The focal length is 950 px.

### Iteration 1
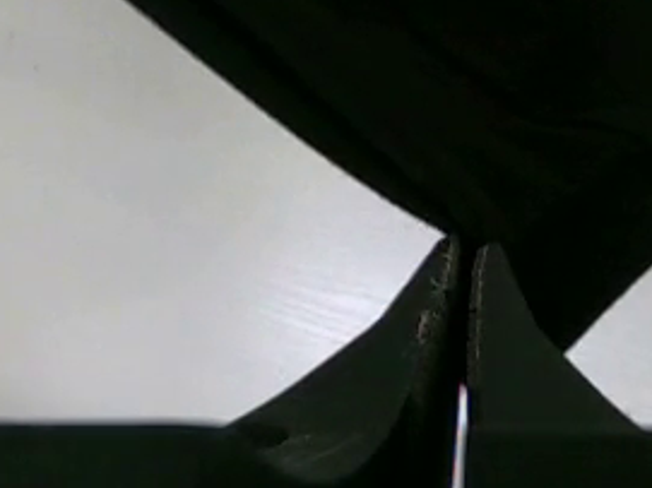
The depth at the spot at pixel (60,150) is 53.8 centimetres.

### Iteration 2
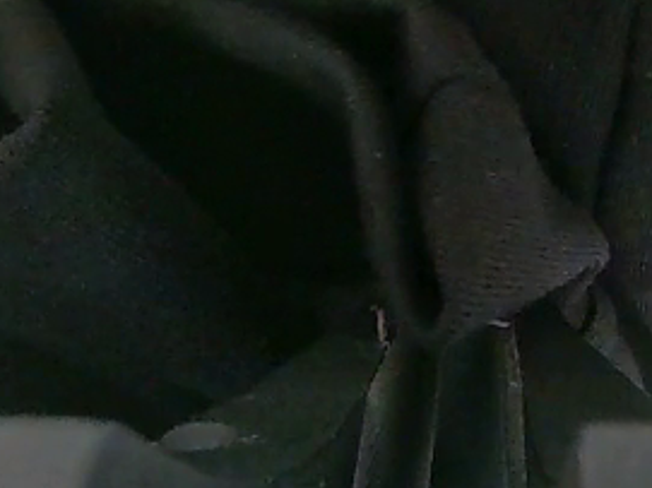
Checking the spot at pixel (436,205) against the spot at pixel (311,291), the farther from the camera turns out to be the spot at pixel (311,291).
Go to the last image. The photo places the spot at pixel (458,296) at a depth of 11.5 centimetres.
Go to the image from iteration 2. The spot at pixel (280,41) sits 12.3 centimetres from the camera.
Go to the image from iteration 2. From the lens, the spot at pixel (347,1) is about 12.0 centimetres away.
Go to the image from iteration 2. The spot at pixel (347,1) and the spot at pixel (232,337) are 5.3 centimetres apart.
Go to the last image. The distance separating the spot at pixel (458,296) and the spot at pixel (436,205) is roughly 1.2 centimetres.
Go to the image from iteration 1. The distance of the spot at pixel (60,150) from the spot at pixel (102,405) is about 14.2 centimetres.
